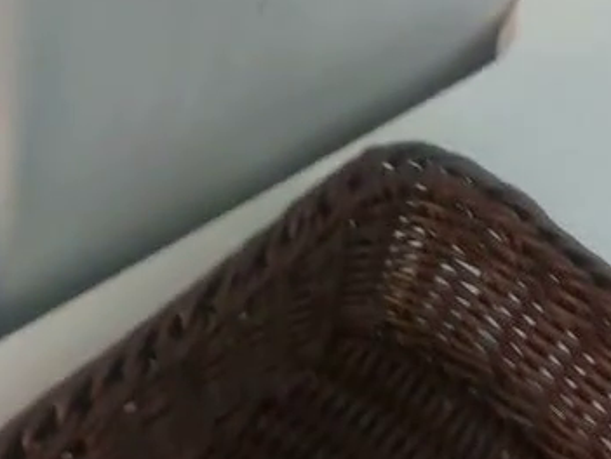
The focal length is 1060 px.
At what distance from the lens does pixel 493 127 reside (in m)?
0.47

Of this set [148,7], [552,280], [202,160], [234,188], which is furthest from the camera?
[234,188]

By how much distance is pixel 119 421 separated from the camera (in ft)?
1.00

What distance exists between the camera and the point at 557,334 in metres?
0.36

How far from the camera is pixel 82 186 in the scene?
38.6 cm

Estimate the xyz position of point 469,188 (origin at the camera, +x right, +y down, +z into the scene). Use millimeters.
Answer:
(55, -14, 366)

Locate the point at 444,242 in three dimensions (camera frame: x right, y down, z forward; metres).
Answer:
(0.048, 0.005, 0.371)

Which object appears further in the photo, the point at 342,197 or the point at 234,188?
the point at 234,188

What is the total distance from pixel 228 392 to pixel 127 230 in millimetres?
116

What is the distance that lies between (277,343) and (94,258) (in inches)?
4.44

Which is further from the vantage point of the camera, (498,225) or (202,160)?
(202,160)

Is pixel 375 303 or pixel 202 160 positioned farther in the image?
pixel 202 160

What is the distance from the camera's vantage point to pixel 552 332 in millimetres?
363

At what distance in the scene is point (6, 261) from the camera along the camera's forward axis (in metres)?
0.39

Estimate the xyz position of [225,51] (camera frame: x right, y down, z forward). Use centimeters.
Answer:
(-2.9, -6.4, 38.3)

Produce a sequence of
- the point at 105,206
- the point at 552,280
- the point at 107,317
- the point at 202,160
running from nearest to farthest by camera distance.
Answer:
the point at 552,280 → the point at 107,317 → the point at 105,206 → the point at 202,160

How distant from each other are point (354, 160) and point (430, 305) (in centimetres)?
6.1

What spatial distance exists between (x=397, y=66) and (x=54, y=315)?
0.20m

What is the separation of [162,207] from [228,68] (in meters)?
0.08

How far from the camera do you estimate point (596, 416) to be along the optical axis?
0.36 metres

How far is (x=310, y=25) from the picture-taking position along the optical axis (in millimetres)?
412

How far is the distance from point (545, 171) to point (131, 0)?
21.7cm

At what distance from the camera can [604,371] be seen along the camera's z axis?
0.36 m
